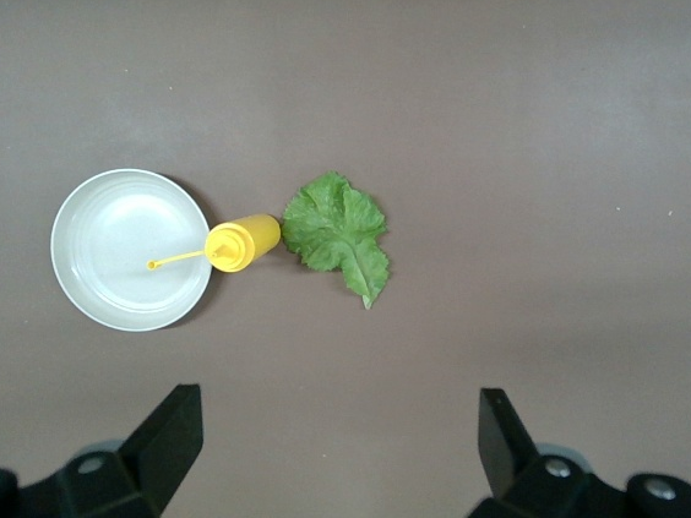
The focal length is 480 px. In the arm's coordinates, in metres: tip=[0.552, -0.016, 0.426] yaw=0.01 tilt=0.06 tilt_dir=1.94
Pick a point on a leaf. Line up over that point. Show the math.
Leaf: at (332, 221)
Going straight down, the gripper lands at: (371, 256)
Error right in the picture ≈ -0.047 m
Error up in the picture ≈ 0.043 m
Picture right, in the arm's axes = (cos(yaw), sin(yaw)) = (cos(0.01), sin(0.01)) = (1.000, 0.010)
Picture up, in the arm's axes = (-sin(yaw), cos(yaw)) = (-0.010, 1.000)
Move = error right × picture right + error up × picture up = -0.047 × (1.000, 0.010) + 0.043 × (-0.010, 1.000) = (-0.047, 0.043) m
New position = tip + move = (0.552, -0.016) + (-0.047, 0.043) = (0.505, 0.027) m
Distance to move = √((-0.047)² + 0.043²) = 0.064 m
Lined up already (within 0.02 m)? 0.064 ≥ 0.02, so no
